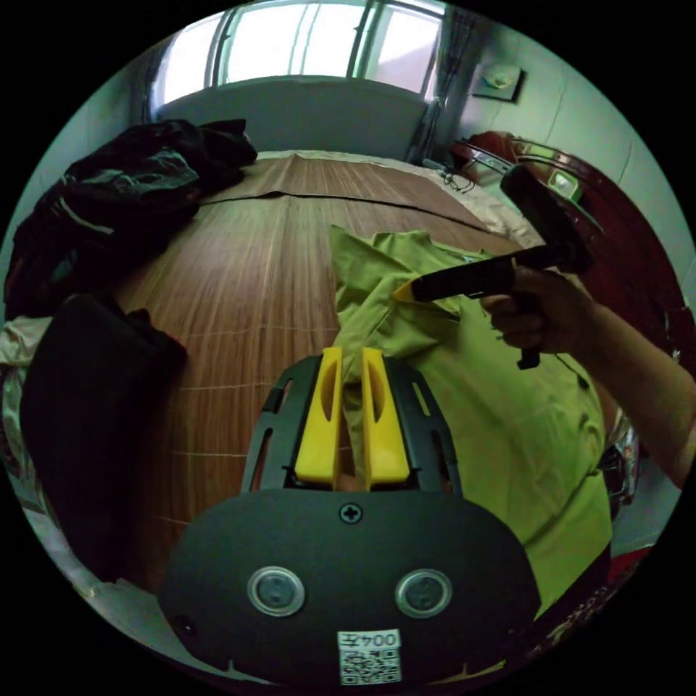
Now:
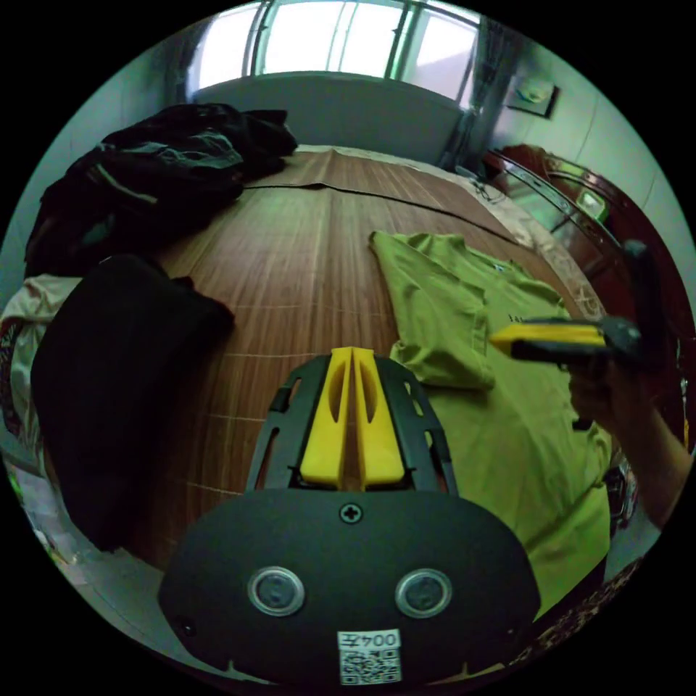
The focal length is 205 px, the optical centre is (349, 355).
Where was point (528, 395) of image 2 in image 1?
[508, 394]
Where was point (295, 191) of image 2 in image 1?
[251, 202]
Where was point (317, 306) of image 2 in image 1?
[267, 327]
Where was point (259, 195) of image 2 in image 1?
[216, 210]
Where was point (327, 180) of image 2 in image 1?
[284, 187]
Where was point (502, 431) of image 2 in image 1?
[481, 439]
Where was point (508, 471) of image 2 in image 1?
[491, 481]
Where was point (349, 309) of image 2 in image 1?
[302, 326]
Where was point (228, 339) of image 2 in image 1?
[182, 372]
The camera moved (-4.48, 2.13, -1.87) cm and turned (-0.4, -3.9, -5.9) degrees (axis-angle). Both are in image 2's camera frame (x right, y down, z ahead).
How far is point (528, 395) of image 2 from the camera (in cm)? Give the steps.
Match in image 1: (508, 394)
Lens distortion: too large to triangulate
Estimated depth ≈ 29.3 cm
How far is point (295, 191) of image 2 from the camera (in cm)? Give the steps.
Match in image 1: (251, 202)
Lens distortion: too large to triangulate
Estimated depth ≈ 51.7 cm
